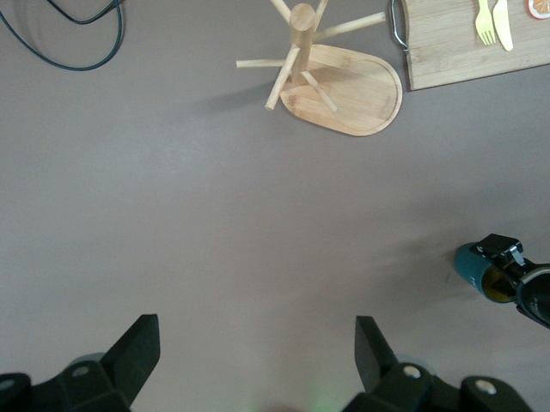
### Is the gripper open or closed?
Wide open

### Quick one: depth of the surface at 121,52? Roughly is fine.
The surface at 121,52 sits about 60cm away.

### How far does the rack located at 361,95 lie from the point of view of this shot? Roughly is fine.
It's roughly 58cm from the lens.

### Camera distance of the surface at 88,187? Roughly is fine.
Approximately 65cm.

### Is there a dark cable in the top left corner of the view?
Yes, a dark cable curves across the top left corner.

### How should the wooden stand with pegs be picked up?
Grip it by its central post, between the pegs, and lift it upright so it doesn't tip.

